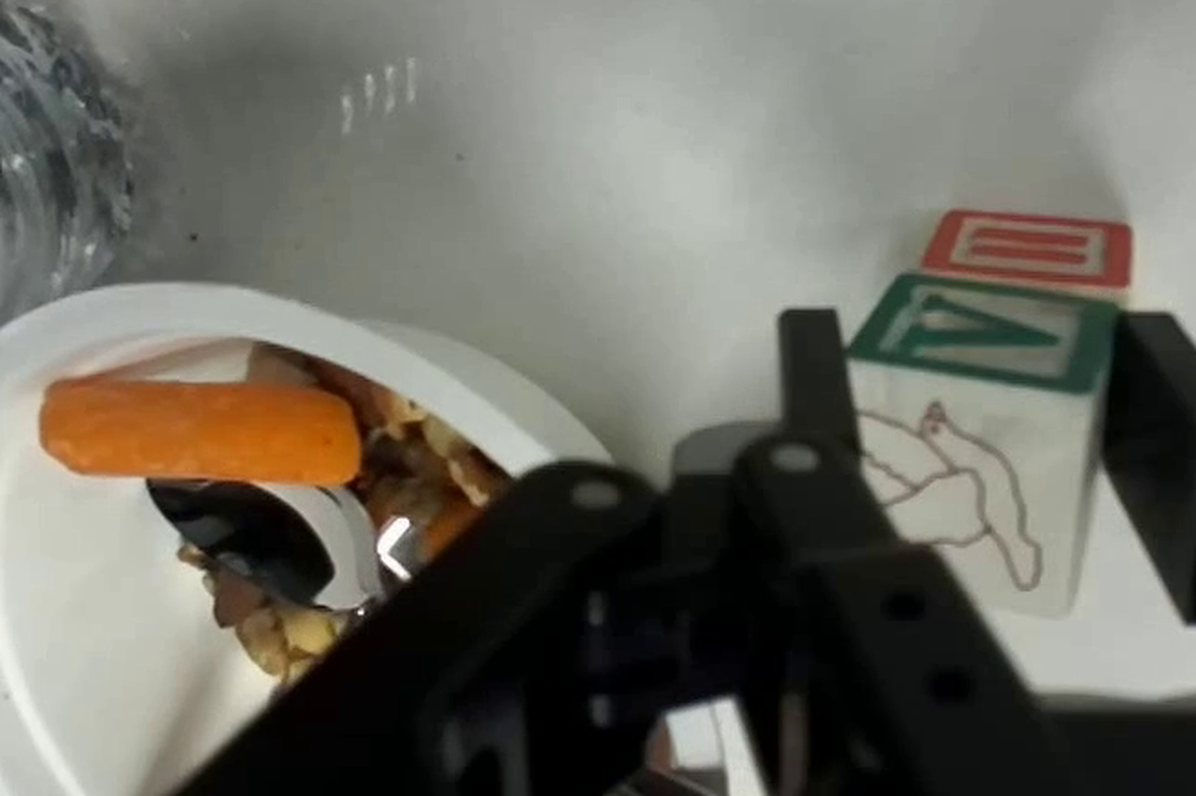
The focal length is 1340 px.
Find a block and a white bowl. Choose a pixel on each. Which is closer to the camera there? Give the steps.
Block: pixel (1056, 252), depth: about 19.8 cm
White bowl: pixel (90, 687), depth: about 25.9 cm
Depths: 19.8 < 25.9
Answer: block
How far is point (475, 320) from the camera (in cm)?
24.8
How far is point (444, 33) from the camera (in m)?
0.232
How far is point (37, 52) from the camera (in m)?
0.241
